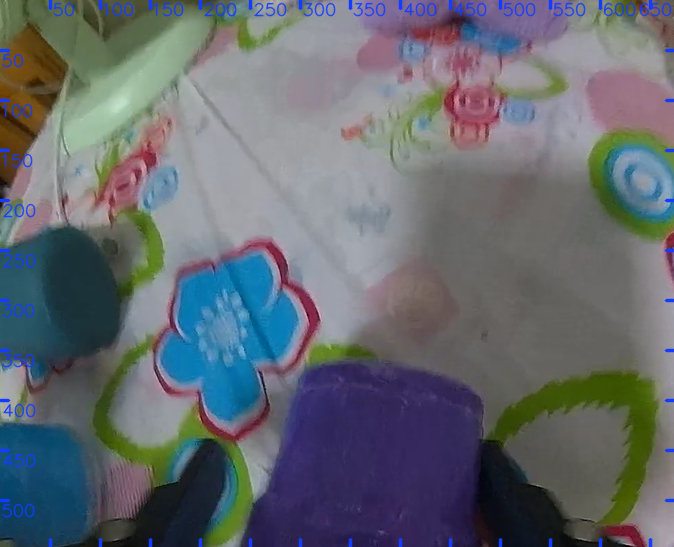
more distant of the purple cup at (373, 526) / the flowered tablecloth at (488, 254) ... the flowered tablecloth
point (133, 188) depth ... 9.2 inches
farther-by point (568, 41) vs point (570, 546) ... 4.8 inches
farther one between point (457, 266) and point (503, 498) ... point (457, 266)
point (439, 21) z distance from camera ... 7.9 inches
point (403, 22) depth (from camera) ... 8.1 inches
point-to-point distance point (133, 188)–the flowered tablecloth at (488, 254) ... 8.0 inches
